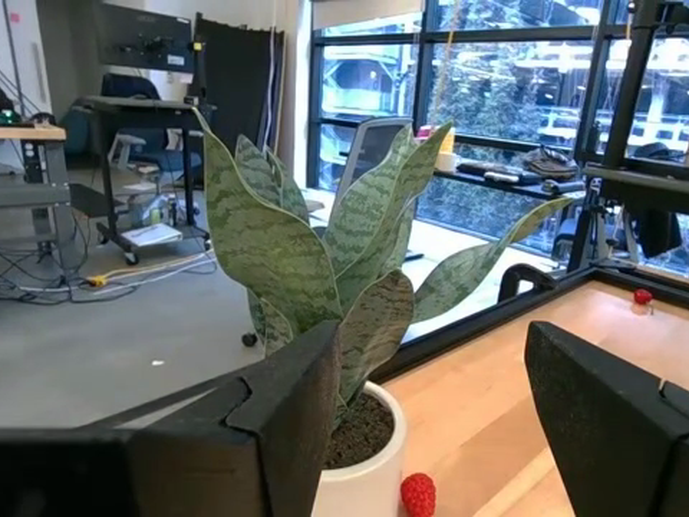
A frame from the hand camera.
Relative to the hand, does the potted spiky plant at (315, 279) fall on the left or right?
left
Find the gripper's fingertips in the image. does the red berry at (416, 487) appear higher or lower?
lower
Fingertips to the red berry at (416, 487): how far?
about 23.9 centimeters
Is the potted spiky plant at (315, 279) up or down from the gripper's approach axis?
down
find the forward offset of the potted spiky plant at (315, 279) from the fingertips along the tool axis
about 9.0 centimeters
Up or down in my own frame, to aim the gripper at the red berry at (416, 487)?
down
